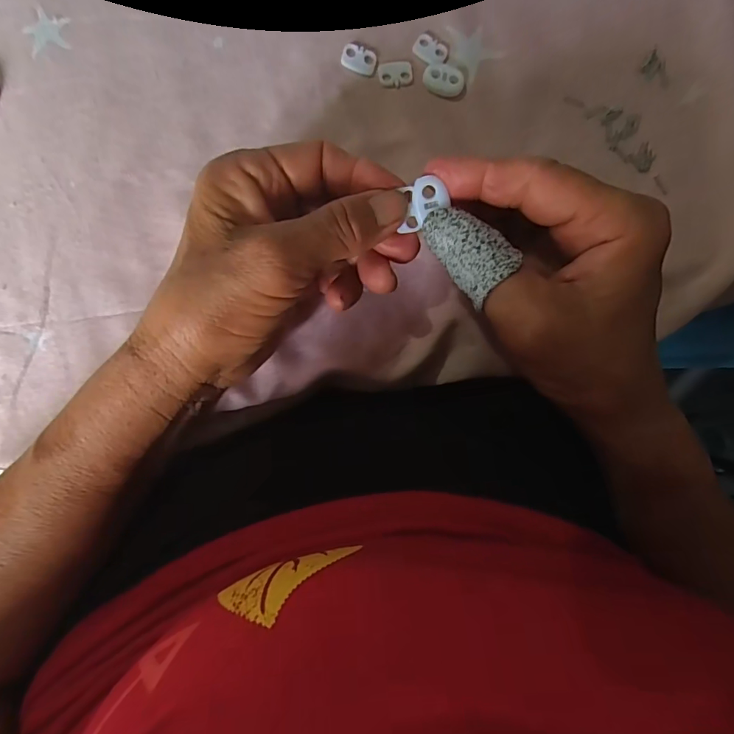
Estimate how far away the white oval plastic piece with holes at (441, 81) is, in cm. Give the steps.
Opposite edges: (422, 81), (465, 81)
True size ≈ 2.3 cm
Size in the image = 465 - 422 = 43 px
Focal length ≈ 460 px
Distance from the camera = focal length × true size / size in the image = 460 × 2.3 / 43 = 24.6 cm
